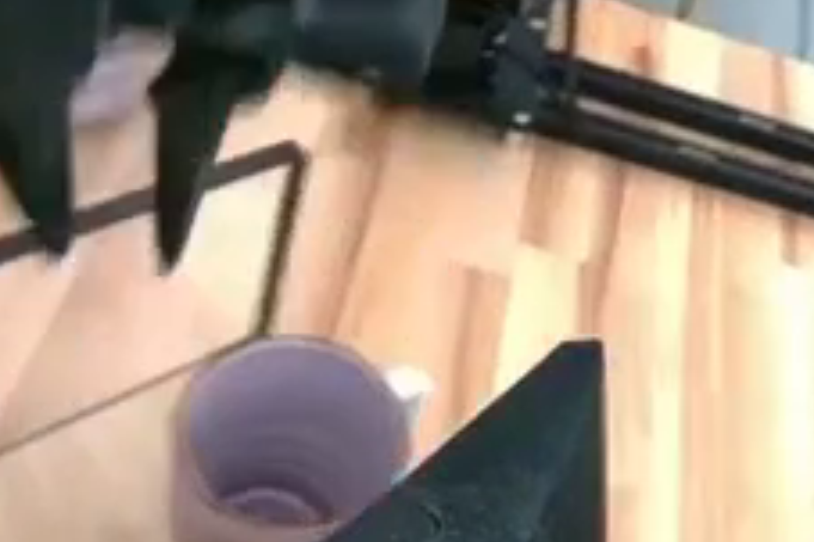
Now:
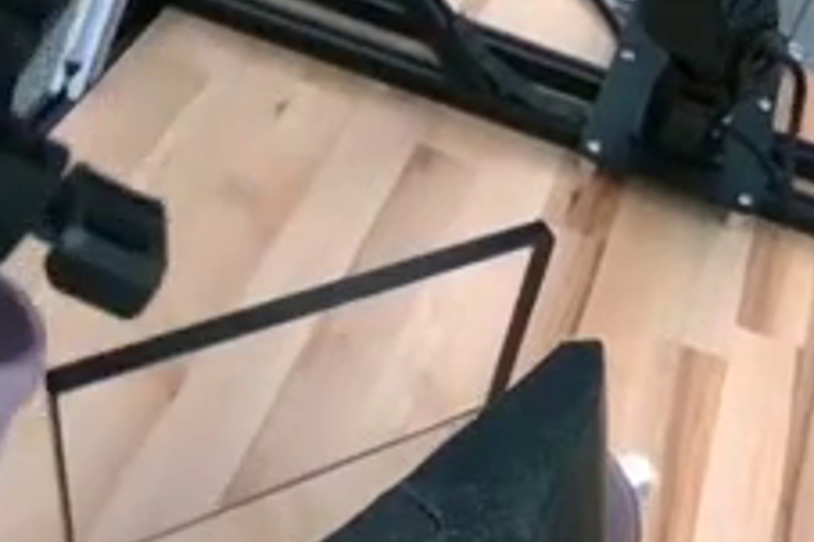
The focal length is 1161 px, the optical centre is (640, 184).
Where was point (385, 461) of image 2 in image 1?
[149, 401]
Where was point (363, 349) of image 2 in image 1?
[122, 289]
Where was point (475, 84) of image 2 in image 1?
hidden
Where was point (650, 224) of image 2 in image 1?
[428, 147]
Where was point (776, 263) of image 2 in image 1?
[556, 180]
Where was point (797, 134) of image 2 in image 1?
[574, 52]
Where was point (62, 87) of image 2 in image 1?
out of view
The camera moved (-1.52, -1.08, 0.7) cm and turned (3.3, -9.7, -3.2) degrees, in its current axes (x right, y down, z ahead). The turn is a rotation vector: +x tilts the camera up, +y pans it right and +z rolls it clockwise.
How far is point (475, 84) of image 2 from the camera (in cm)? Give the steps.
Same point in image 1: hidden, so can't triangulate
Depth ≈ 79.2 cm
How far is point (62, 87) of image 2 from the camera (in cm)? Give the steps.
Same point in image 1: out of view, so can't triangulate
Depth ≈ 71.4 cm
